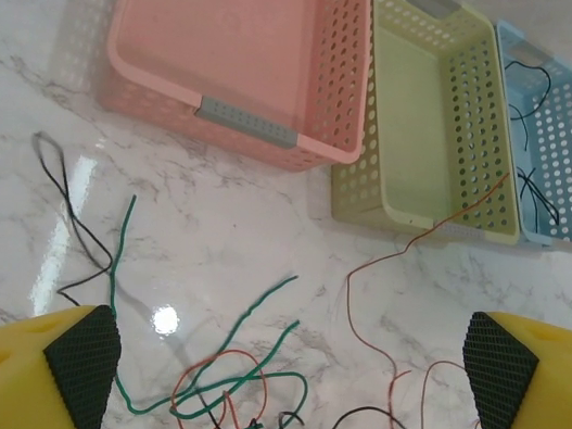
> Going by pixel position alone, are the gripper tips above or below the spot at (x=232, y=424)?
above
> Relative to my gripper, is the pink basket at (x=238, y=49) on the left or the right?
left
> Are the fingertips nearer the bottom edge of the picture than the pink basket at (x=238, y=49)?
yes
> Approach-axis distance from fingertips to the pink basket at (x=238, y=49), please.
0.361 m
